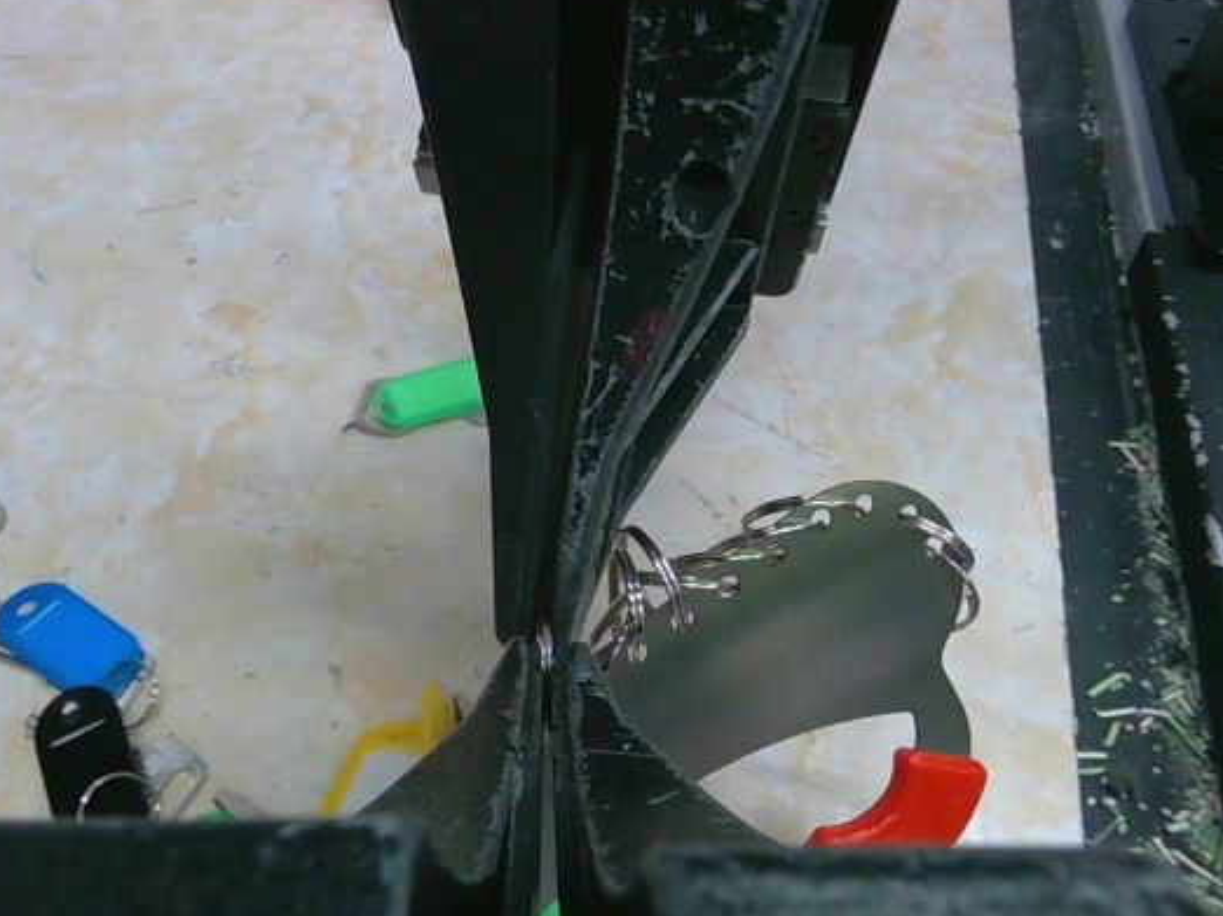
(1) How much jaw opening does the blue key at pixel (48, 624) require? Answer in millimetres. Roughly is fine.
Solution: 22
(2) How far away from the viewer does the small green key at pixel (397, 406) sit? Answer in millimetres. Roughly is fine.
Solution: 289
